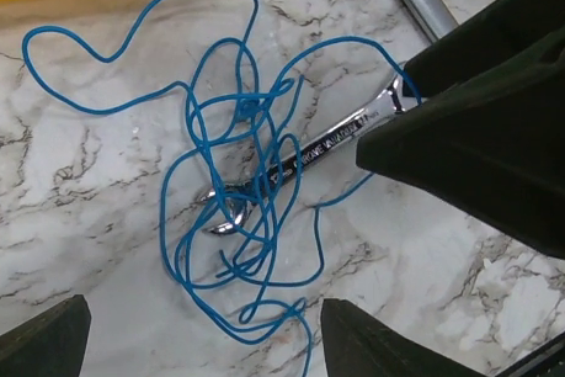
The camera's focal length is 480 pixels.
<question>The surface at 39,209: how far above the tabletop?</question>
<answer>0.0 cm</answer>
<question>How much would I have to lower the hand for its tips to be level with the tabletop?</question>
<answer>7.8 cm</answer>
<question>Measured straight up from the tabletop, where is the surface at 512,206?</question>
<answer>10.2 cm</answer>
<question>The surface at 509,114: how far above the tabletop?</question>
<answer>11.4 cm</answer>
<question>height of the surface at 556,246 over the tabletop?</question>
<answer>11.4 cm</answer>
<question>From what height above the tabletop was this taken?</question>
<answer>21.7 cm</answer>
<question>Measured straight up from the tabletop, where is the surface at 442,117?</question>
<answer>9.6 cm</answer>
